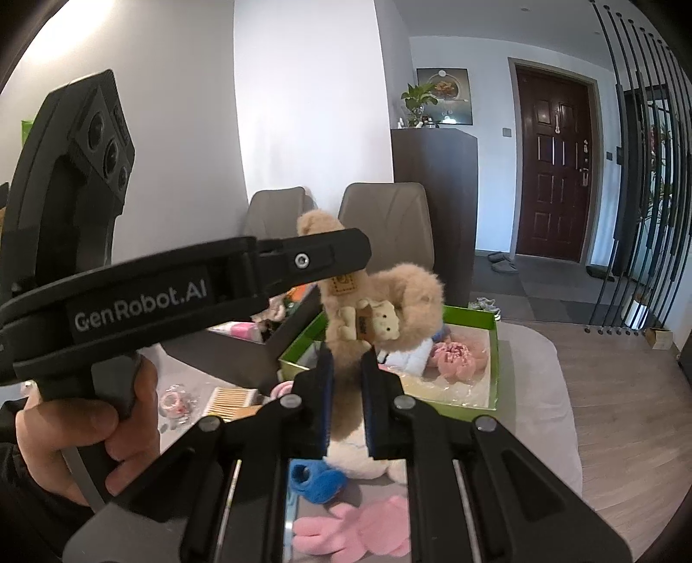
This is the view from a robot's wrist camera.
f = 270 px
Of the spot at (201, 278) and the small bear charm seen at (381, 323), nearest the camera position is the spot at (201, 278).
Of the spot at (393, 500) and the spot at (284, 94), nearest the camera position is the spot at (393, 500).
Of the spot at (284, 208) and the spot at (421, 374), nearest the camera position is the spot at (421, 374).
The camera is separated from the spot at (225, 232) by 1.35 m.
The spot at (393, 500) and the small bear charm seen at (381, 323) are 0.24 m apart.
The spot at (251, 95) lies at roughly 1.18 m from the camera.
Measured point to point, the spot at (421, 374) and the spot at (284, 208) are 1.18 m apart.
